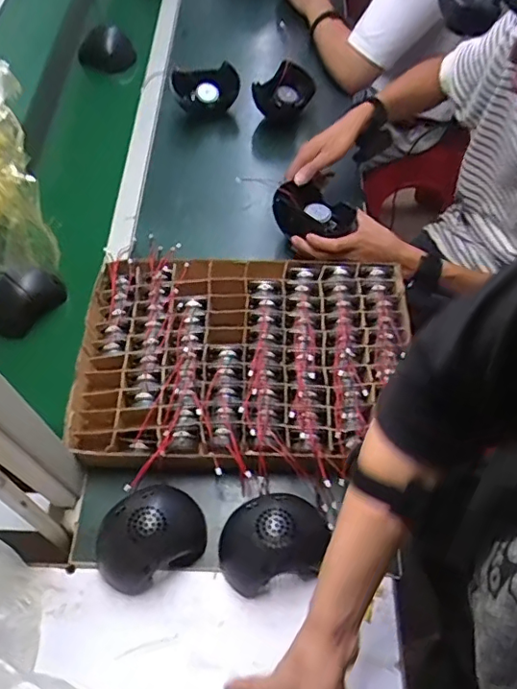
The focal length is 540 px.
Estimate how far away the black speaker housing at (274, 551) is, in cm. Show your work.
Endpoints: (218, 543), (328, 543)
Actual span ~ 12.6 cm
Span in the image = 328 - 218 = 110 px
Depth = focal length * actual span / span in the image = 540 * 12.6 / 110 = 61.9 cm
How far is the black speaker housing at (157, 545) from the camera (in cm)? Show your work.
Endpoints: (97, 565), (200, 508)
Actual span ~ 13.9 cm
Span in the image = sqrt((200 - 97)**2 + (565 - 508)**2) = 118 px
Depth = focal length * actual span / span in the image = 540 * 13.9 / 118 = 63.6 cm
